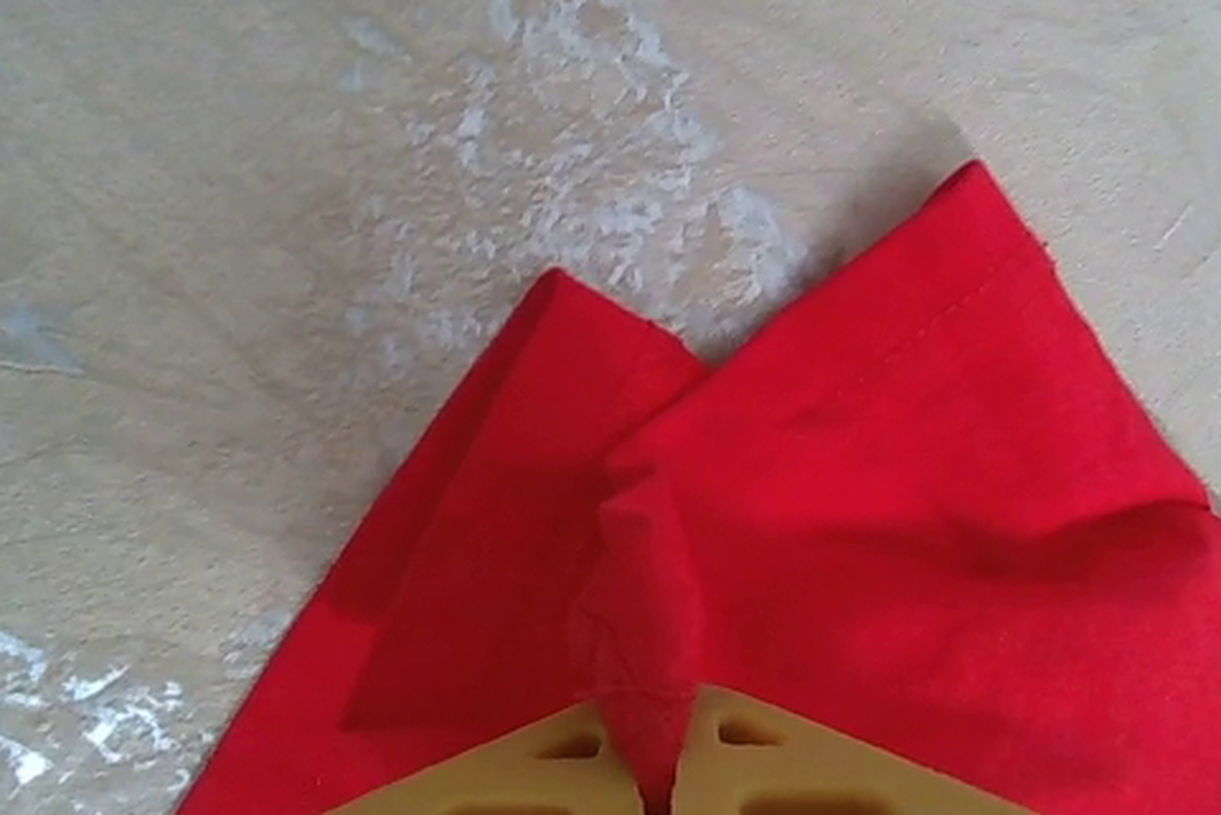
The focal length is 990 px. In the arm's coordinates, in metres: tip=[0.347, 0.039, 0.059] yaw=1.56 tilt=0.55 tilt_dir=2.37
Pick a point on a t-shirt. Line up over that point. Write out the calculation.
T-shirt: pixel (960, 531)
Going straight down, the gripper lands at: (539, 619)
Gap right in the image: about 0.067 m
Gap up in the image: about 0.006 m
Image right, in the arm's axes = (cos(yaw), sin(yaw)) = (cos(1.56), sin(1.56)) = (0.011, 1.000)
Image up, in the arm's axes = (-sin(yaw), cos(yaw)) = (-1.000, 0.011)
Move = gap right * image right + gap up * image up = 0.067 * (0.011, 1.000) + 0.006 * (-1.000, 0.011) = (-0.005, 0.067) m
Goal = tip + move = (0.347, 0.039) + (-0.005, 0.067) = (0.342, 0.106) m
Length of the move = sqrt((-0.005)^2 + 0.067^2) = 0.067 m
Lined up before the move (within 0.02 m)? 0.067 >= 0.02, so no
